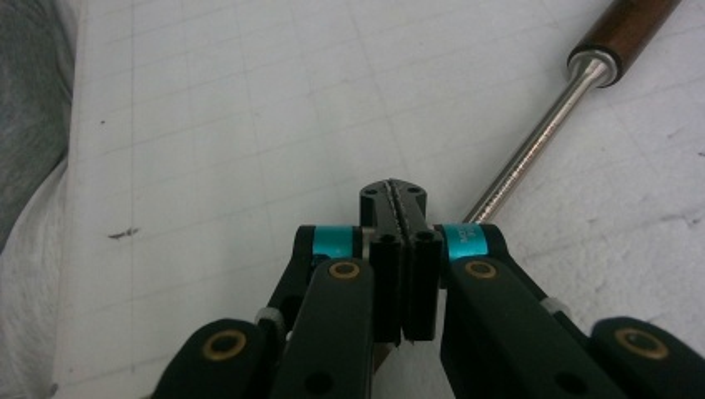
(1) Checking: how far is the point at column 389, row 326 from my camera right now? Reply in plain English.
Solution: Estimated at 7.7 centimetres.
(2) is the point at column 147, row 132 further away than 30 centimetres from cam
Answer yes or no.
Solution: No.
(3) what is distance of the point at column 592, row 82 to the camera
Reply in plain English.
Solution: It's roughly 11.6 centimetres from the lens.
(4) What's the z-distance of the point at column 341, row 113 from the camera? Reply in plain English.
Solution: I'd estimate 13.0 centimetres.
